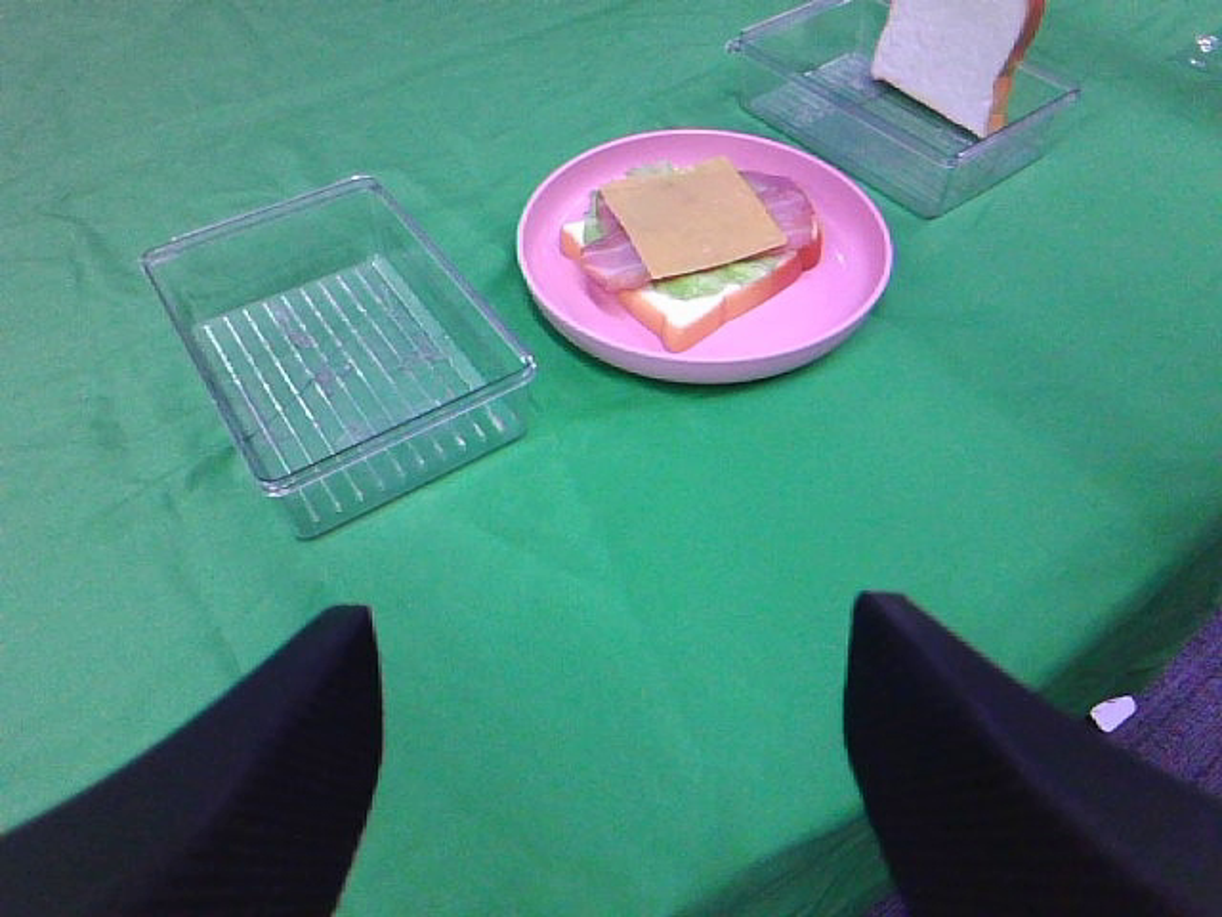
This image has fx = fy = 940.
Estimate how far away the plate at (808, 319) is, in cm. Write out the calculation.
Actual span: about 20.8 cm
Edge pixels: (519, 244), (890, 268)
Span in the image = sqrt((890 - 519)^2 + (268 - 244)^2) = 372 px
Distance from the camera = focal length * actual span / span in the image = 940 * 20.8 / 372 = 52.6 cm
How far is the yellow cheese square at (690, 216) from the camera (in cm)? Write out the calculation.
Actual span: about 8.1 cm
Edge pixels: (629, 234), (757, 197)
Span in the image = sqrt((757 - 629)^2 + (234 - 197)^2) = 133 px
Distance from the camera = focal length * actual span / span in the image = 940 * 8.1 / 133 = 57.2 cm
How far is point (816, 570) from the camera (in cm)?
42.3
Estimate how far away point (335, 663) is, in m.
0.102
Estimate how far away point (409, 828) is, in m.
0.350
